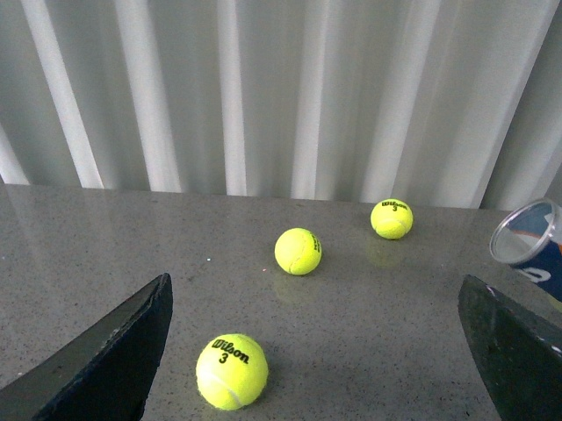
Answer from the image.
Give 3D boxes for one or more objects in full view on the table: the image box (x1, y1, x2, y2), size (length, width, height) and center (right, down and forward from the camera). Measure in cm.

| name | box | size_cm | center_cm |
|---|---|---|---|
| yellow tennis ball | [196, 333, 269, 410] | [5.7, 5.7, 6.2] | [-4.5, 16.0, 32.5] |

